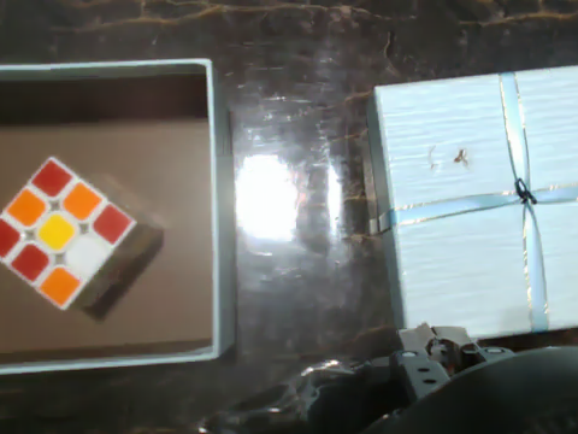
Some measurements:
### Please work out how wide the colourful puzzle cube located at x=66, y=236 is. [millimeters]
69

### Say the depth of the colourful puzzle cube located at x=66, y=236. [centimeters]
27.3

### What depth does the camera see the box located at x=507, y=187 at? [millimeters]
305

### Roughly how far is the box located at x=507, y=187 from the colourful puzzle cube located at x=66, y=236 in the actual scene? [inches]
9.2

